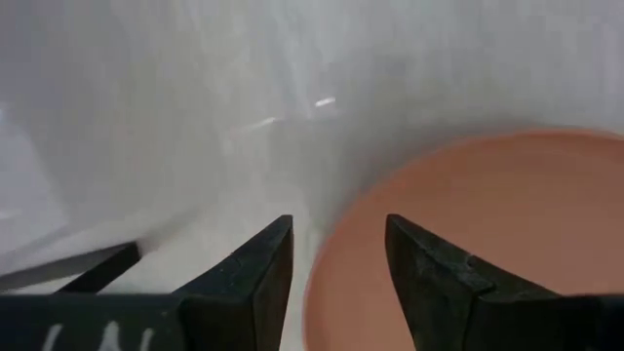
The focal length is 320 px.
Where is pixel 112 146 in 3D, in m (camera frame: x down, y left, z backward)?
(-0.017, 0.106, -0.164)

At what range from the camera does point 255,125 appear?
150mm

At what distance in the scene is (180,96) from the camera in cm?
15.2

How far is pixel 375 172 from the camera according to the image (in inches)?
5.81

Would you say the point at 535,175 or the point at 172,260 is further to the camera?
the point at 172,260

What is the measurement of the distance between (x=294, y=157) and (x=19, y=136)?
154mm

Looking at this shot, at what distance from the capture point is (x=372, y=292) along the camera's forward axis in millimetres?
155

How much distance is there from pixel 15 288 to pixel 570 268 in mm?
309

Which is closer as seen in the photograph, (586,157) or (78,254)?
(586,157)

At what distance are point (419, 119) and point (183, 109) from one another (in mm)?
111

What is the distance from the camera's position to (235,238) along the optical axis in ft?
0.55

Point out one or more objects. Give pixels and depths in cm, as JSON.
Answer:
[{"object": "brown plate", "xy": [468, 224], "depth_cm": 14.0}]

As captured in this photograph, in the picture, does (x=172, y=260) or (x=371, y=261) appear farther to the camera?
(x=172, y=260)

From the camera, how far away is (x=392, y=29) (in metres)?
0.13

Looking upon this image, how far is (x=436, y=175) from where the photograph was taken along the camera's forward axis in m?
0.14

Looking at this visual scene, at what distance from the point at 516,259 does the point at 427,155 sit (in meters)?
0.06

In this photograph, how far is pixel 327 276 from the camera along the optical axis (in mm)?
153

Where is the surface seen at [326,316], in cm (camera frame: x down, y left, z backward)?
(6.9, -0.6, -15.8)
